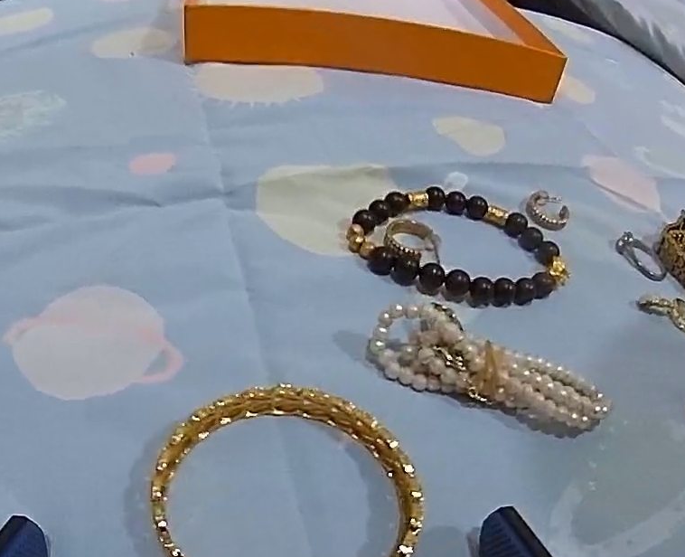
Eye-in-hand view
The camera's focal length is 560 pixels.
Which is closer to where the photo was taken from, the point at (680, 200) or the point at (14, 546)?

point at (14, 546)

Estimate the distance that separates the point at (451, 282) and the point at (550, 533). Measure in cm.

7.9

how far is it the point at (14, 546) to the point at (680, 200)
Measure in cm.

30.7

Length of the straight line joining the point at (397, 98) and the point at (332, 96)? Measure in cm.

3.2

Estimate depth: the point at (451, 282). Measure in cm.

16.8

